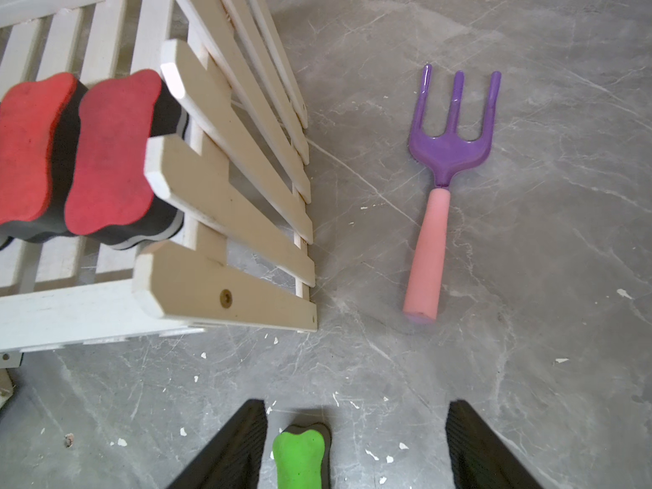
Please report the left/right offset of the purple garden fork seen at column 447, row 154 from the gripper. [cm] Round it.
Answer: Estimate: 8 centimeters to the right.
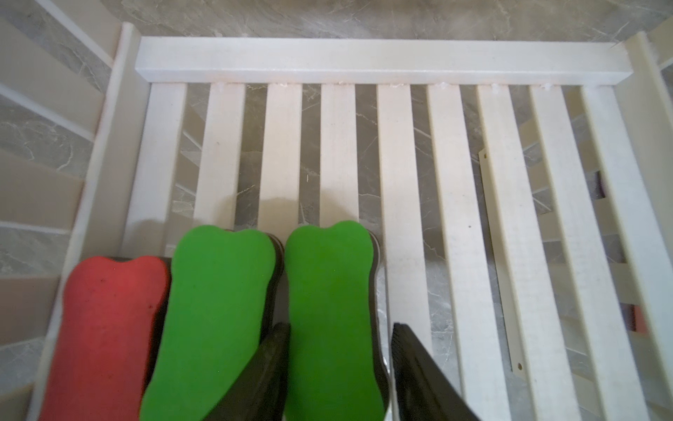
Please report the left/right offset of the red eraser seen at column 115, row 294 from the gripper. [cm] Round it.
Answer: Estimate: 8 centimeters to the left.
